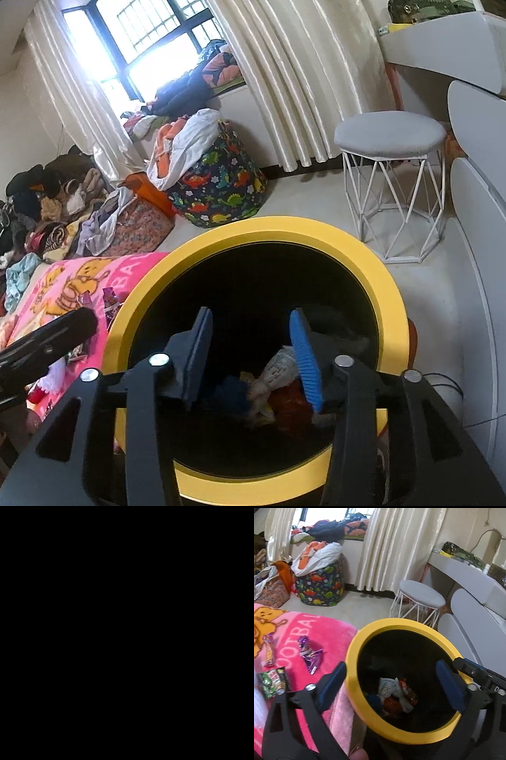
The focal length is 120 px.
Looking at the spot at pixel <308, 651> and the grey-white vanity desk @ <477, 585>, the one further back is the grey-white vanity desk @ <477, 585>.
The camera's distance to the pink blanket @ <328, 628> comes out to two hundred sixty-four millimetres.
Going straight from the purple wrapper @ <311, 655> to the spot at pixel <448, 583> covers one thousand five hundred four millimetres.
